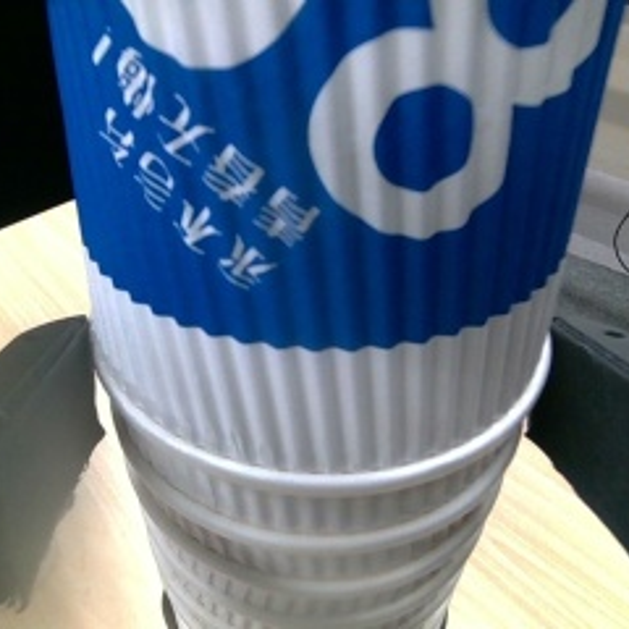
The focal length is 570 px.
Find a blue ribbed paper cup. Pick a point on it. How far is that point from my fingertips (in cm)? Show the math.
Where the fingertips would meet: at (306, 346), depth ≈ 11.2 cm
Blue ribbed paper cup: at (328, 148), depth ≈ 4.4 cm
Ahead = object depth - fingertip depth = 4.4 - 11.2 = -6.8 cm
Right of the fingertips ≈ -0.4 cm
Down from the fingertips ≈ -1.9 cm
Straight-line distance = √(ahead² + right² + down²) = √((-6.8)² + (-0.4)² + (-1.9)²) = 7.1 cm
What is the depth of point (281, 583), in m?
0.08
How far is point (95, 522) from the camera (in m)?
0.34
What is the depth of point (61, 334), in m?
0.09
